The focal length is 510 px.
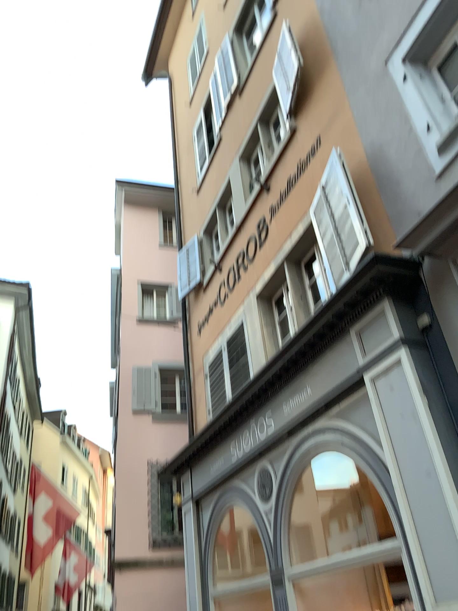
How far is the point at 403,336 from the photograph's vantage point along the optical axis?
3818 mm

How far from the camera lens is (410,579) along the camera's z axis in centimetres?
341

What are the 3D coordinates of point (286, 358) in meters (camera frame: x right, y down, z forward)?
(0.56, 0.56, 4.87)

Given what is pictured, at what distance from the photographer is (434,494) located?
10.8 feet

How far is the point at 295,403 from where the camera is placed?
4965mm

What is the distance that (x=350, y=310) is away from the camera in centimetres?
424

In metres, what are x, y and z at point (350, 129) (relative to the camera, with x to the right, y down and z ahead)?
(1.17, -1.62, 4.83)

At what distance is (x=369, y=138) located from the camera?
15.1 ft

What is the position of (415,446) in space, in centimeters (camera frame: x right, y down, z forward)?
(128, 100, 346)

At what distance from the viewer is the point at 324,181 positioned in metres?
4.73

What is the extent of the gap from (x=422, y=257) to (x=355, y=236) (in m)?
0.84

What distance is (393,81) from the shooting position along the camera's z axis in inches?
174

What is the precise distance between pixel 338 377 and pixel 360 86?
107 inches

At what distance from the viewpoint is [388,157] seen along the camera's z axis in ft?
14.4
